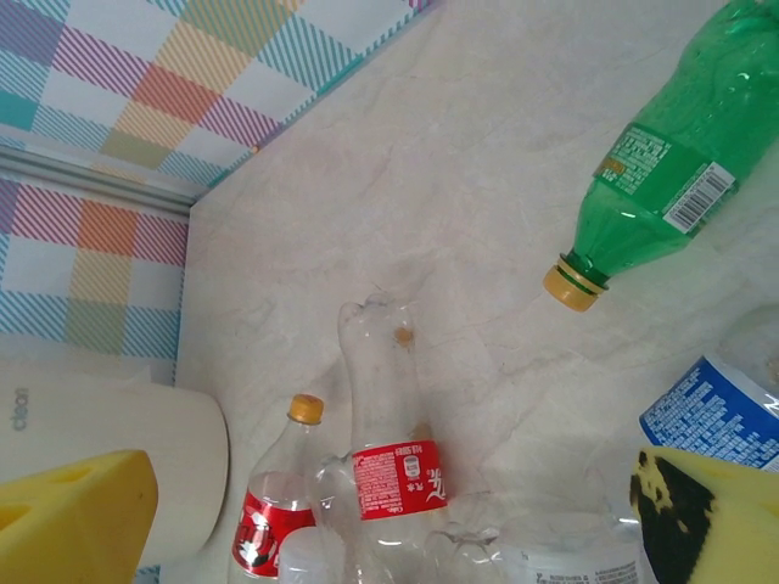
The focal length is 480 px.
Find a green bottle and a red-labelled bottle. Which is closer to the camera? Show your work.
Green bottle: pixel (696, 140), depth ≈ 21.2 cm
Red-labelled bottle: pixel (276, 507), depth ≈ 41.6 cm
Comparison: 21.2 < 41.6
Closer: green bottle
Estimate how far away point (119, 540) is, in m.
0.082
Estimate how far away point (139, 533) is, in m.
0.088
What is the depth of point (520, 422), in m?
0.317
